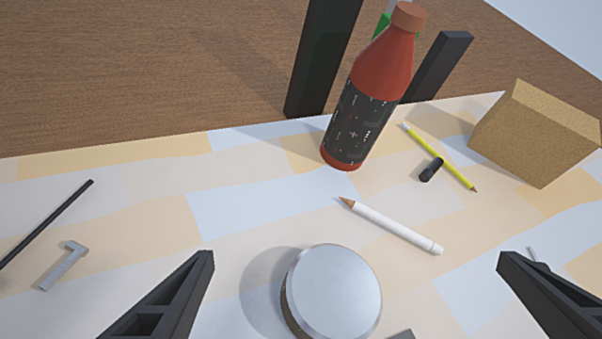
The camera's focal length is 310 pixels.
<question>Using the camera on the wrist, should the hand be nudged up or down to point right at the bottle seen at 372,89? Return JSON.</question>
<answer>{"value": "up"}</answer>
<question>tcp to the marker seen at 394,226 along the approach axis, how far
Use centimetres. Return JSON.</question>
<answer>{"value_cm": 21.6}</answer>
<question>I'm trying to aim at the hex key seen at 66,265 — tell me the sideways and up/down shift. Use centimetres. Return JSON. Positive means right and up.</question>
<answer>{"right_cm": -20.6, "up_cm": -9.3}</answer>
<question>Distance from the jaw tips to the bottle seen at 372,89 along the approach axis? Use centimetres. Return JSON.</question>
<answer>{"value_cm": 22.5}</answer>
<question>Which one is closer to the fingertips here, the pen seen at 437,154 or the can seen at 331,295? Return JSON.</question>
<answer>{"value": "can"}</answer>
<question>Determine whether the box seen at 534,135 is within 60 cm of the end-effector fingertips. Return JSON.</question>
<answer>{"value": true}</answer>
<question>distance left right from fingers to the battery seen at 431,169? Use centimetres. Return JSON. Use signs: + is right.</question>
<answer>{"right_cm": 15.1}</answer>
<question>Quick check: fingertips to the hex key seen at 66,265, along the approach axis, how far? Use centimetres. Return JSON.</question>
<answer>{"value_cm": 11.8}</answer>
